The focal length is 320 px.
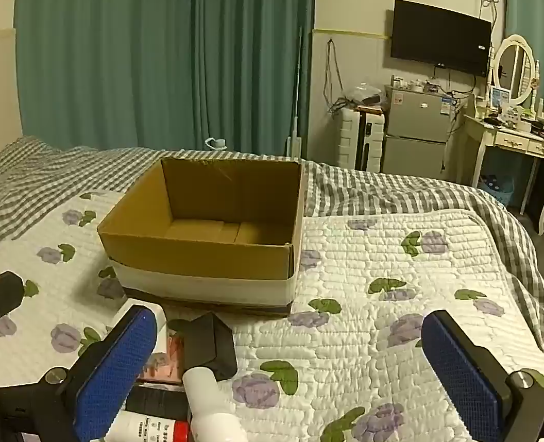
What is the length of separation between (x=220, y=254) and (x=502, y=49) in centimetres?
241.0

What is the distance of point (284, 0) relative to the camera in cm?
193.1

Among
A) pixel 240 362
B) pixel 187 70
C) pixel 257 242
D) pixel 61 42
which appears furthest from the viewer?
pixel 187 70

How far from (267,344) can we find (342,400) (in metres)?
0.105

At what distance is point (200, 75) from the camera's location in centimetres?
227.6

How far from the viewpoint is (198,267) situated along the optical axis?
1.039 ft

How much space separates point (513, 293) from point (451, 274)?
101 mm

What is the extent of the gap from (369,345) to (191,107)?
8.093 ft

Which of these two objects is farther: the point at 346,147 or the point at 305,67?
the point at 305,67

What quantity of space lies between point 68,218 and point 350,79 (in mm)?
2070

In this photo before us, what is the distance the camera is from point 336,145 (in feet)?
6.551

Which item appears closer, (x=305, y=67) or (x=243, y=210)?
(x=243, y=210)

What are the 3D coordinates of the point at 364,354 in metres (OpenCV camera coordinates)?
(0.092, 0.136, 0.294)

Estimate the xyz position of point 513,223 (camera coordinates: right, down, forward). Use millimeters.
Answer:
(403, 6, 419)

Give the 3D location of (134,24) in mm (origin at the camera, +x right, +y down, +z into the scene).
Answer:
(-814, -1119, 1452)

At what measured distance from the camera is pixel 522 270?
0.358 meters

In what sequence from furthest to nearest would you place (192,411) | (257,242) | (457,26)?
(457,26)
(257,242)
(192,411)

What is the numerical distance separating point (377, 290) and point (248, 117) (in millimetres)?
2232

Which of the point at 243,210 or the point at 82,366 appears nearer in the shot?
the point at 82,366

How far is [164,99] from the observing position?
1.964 metres

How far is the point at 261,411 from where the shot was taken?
257mm

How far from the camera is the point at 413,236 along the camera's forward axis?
44.9 cm

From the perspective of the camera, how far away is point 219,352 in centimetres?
28.9
